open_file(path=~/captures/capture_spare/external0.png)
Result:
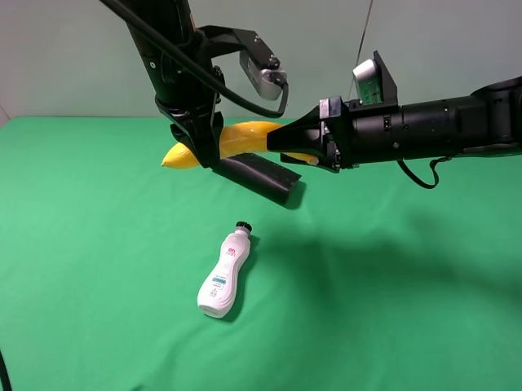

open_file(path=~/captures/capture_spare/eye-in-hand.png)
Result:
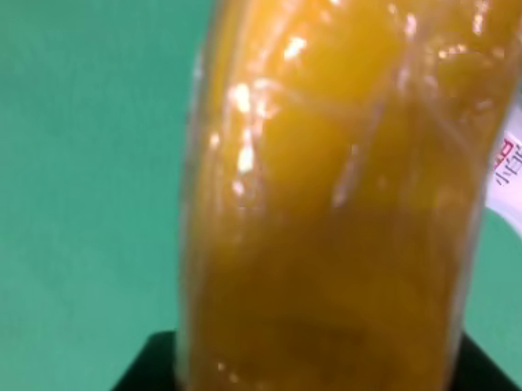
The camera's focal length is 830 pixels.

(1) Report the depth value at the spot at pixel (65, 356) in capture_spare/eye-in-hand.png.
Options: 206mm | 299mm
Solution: 299mm
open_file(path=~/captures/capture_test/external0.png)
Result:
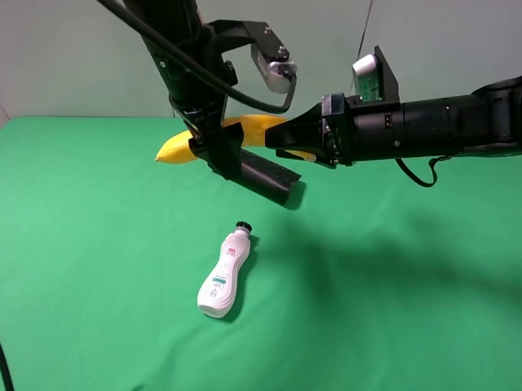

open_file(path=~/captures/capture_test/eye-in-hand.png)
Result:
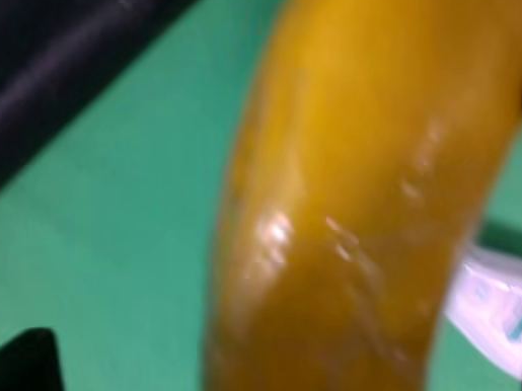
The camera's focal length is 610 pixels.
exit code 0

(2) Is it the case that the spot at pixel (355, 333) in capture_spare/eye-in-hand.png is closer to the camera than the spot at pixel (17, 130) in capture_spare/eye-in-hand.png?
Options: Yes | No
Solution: Yes
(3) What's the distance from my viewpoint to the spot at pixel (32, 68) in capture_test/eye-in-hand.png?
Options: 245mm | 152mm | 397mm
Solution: 245mm
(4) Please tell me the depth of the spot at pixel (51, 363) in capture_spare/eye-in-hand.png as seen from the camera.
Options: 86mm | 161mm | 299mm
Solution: 299mm
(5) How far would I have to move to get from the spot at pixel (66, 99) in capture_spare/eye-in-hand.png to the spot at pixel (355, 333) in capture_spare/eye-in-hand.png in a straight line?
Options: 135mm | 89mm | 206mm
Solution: 206mm
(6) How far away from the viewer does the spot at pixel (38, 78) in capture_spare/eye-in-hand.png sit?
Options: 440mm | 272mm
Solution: 272mm
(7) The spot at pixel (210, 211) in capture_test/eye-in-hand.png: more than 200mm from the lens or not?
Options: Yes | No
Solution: Yes
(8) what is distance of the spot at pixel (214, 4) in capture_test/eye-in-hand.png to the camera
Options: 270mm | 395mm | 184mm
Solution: 270mm
